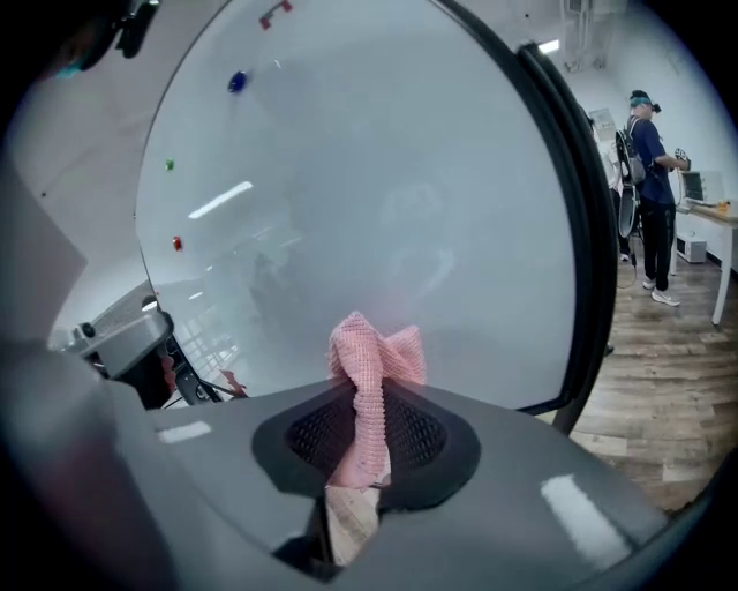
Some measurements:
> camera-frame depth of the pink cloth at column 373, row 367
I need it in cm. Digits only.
10.1
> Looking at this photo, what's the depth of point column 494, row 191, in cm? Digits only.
9.0
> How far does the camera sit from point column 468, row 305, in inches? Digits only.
4.9
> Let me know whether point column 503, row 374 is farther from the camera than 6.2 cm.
yes
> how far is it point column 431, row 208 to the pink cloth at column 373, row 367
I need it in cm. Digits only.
11.1
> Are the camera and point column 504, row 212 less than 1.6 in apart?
no
